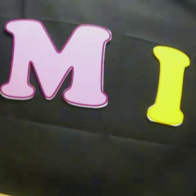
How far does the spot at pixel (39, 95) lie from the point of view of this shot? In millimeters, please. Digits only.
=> 658
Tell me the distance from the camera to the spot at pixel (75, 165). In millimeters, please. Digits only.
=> 677
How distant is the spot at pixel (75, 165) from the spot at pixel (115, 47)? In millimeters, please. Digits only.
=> 462
